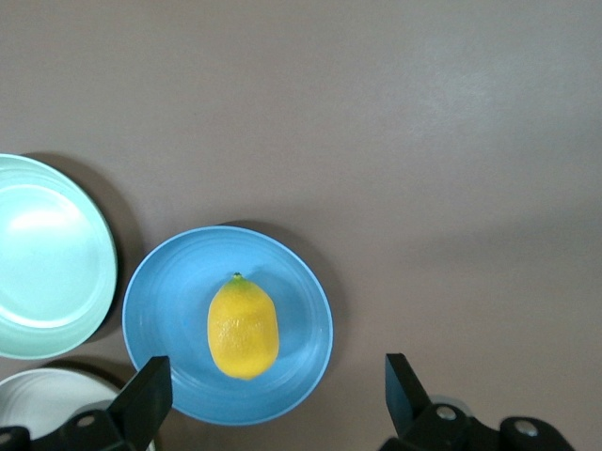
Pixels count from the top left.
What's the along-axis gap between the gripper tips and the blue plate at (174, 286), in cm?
Approx. 17.9 centimeters
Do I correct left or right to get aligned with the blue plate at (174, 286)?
Left
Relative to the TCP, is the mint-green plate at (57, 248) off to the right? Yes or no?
No
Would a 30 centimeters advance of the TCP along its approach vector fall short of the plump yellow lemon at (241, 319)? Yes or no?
No
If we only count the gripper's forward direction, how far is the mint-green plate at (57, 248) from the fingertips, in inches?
Approx. 7.5 inches
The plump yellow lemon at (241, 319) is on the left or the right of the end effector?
Left
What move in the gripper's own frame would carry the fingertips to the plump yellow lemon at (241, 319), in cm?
Left: 3.8 centimeters, then down: 2.9 centimeters, then forward: 12.4 centimeters
